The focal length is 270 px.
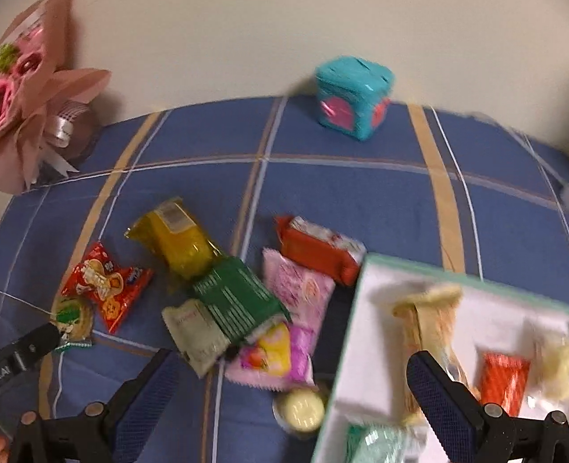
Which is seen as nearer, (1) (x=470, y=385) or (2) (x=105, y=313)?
(1) (x=470, y=385)

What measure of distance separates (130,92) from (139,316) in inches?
15.91

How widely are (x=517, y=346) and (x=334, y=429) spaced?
192 mm

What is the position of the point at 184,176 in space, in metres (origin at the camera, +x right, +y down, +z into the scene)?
(-0.123, -0.071, 0.319)

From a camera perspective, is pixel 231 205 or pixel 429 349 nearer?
pixel 429 349

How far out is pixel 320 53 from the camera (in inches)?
13.25

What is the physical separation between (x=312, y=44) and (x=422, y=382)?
409mm

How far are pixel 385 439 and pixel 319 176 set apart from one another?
0.26m

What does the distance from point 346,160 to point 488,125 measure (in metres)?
0.30

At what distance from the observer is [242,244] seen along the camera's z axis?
10.17 inches

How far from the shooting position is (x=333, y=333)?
0.21 m

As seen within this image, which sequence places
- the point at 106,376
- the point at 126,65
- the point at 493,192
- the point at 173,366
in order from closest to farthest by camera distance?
1. the point at 173,366
2. the point at 106,376
3. the point at 493,192
4. the point at 126,65

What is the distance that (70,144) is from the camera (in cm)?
35.6

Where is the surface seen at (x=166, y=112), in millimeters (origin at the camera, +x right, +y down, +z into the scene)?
(-207, -218, 423)

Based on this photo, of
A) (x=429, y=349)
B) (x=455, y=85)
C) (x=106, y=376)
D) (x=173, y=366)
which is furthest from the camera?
(x=455, y=85)

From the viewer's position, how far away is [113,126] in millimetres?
440

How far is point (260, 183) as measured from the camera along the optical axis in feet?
0.97

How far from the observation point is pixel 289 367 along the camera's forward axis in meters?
0.17

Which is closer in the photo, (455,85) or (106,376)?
(106,376)

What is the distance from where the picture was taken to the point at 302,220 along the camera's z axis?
240mm

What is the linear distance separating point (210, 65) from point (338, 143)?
24.1 centimetres

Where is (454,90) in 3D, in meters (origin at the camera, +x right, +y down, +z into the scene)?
(0.263, -0.237, 0.332)

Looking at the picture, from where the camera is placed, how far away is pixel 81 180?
1.192ft
